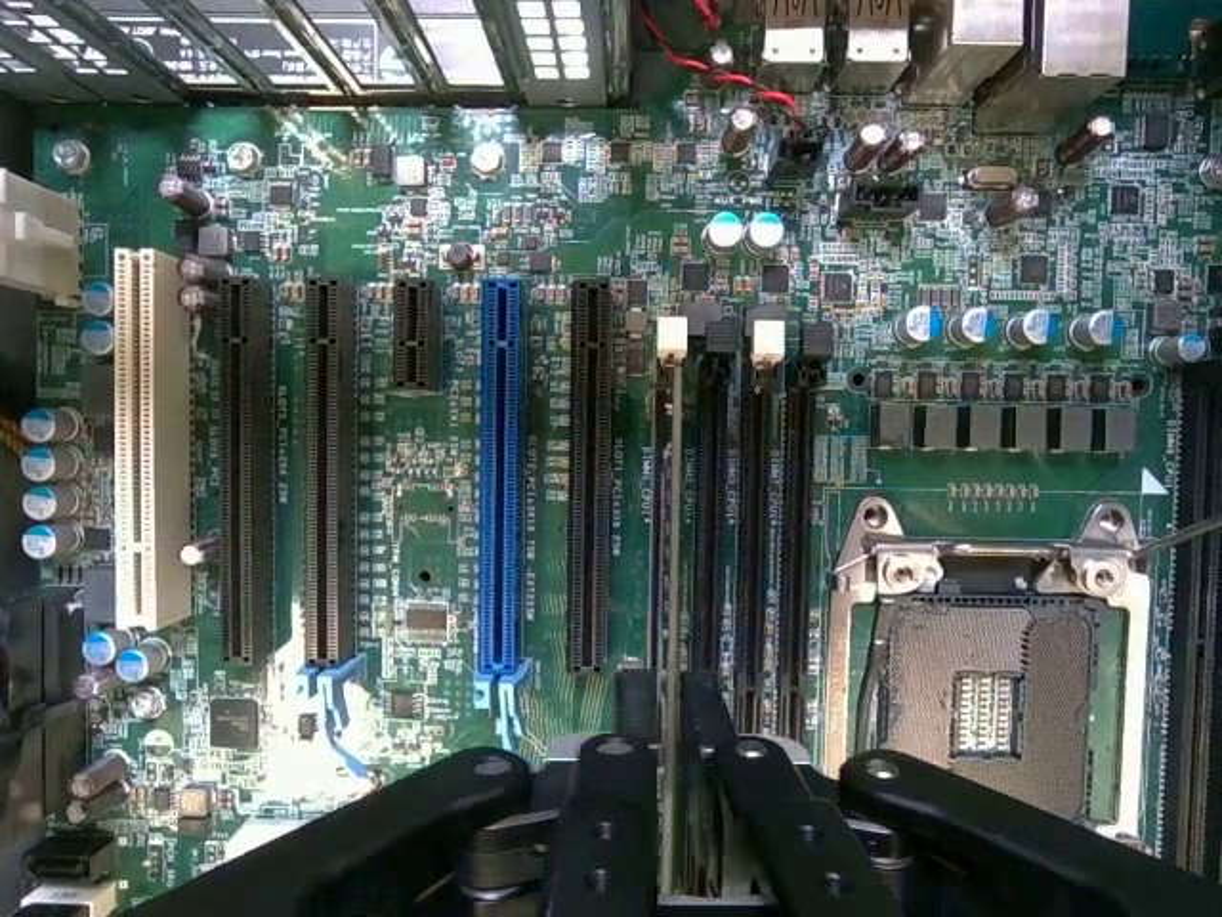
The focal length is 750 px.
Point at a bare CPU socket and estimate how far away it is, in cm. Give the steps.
Position in the image: (993, 688)
Opposite edges: (880, 695), (1090, 709)
Size in pixels = sqrt((1090 - 880)**2 + (709 - 695)**2) = 210 px
Physical size ~ 5.0 cm
Depth = focal length * physical size / size in pixels = 750 * 5.0 / 210 = 17.9 cm
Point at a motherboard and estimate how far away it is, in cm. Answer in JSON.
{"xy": [440, 497], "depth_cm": 18.1}
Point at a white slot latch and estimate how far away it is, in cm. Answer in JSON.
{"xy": [671, 341], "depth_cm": 16.0}
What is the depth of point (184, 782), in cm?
18.4
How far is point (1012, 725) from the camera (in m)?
0.178
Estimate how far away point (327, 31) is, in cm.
17.7
